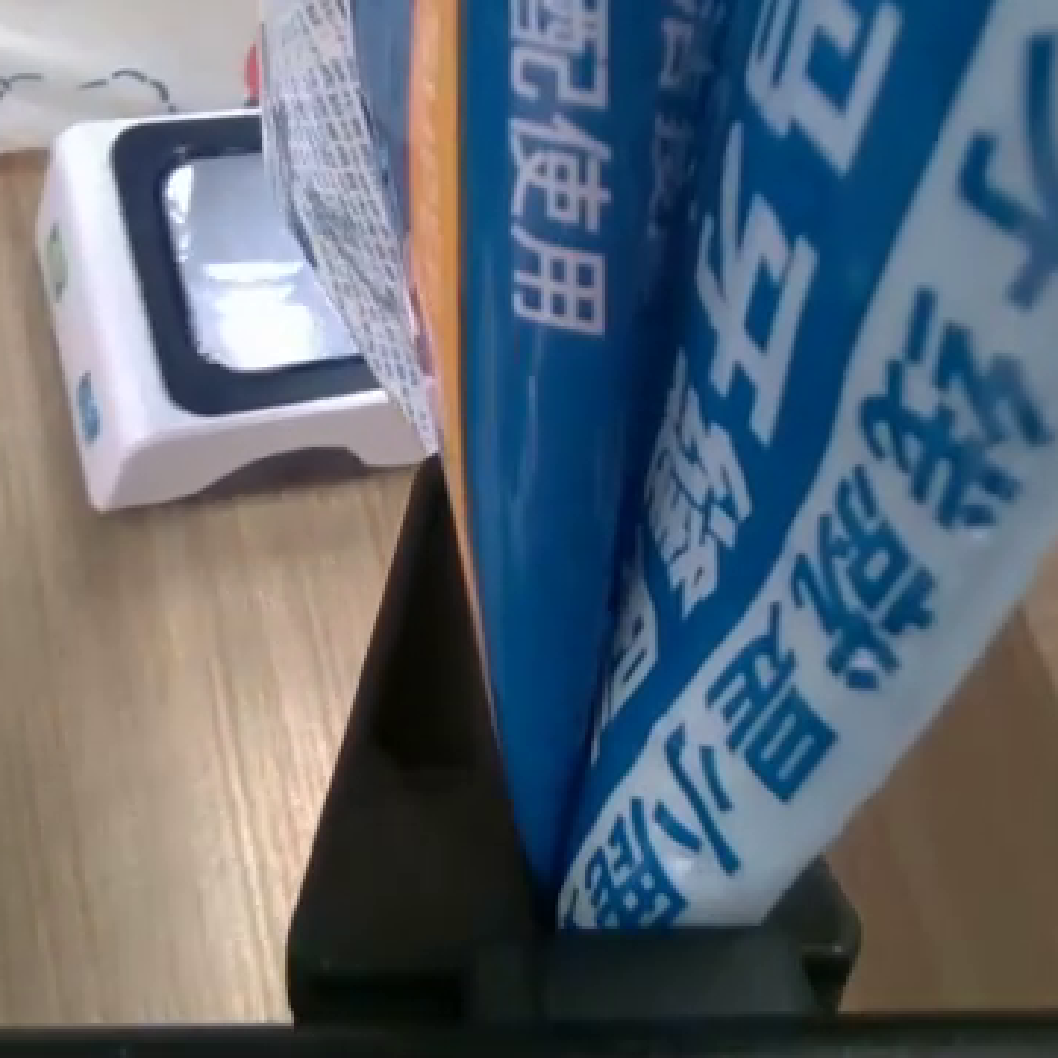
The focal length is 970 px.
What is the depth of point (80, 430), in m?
0.266
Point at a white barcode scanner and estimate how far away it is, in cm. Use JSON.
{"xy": [227, 401], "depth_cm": 23.7}
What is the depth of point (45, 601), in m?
0.258
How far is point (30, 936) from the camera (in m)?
0.234
